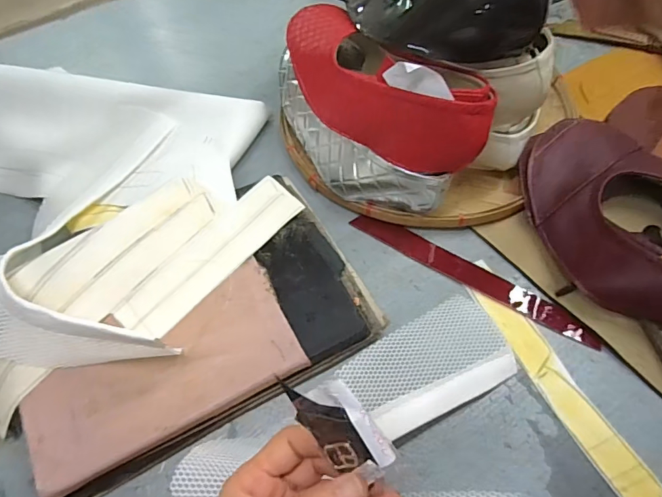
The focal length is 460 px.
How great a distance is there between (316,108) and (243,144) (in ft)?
0.36

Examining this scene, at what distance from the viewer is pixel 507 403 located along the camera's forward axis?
1.334 feet

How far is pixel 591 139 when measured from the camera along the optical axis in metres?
0.48

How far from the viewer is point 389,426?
364 mm

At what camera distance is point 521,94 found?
42.7 cm

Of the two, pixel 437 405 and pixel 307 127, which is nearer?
pixel 437 405

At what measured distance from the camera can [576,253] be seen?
17.64 inches

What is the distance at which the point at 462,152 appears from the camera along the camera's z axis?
1.296 feet

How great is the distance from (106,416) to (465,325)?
0.32 m

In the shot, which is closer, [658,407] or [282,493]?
[282,493]

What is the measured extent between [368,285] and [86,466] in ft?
0.93

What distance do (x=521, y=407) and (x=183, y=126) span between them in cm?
46.2

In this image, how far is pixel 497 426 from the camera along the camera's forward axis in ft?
1.30

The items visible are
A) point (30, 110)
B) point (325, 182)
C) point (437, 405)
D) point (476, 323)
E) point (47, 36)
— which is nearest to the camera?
point (437, 405)

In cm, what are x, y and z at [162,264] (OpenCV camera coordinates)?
(-15.9, 1.5, 43.4)

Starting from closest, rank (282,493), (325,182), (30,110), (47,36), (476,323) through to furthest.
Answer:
(282,493)
(476,323)
(325,182)
(30,110)
(47,36)

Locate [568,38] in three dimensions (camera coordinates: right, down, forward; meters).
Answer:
(0.352, -0.313, 0.667)

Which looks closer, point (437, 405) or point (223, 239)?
point (437, 405)

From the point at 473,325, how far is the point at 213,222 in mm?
268

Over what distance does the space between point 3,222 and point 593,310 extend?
0.63m

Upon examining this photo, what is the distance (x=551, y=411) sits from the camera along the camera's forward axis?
0.40 m

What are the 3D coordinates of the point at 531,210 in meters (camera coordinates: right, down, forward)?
(0.211, -0.041, 0.480)

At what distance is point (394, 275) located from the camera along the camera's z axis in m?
0.47
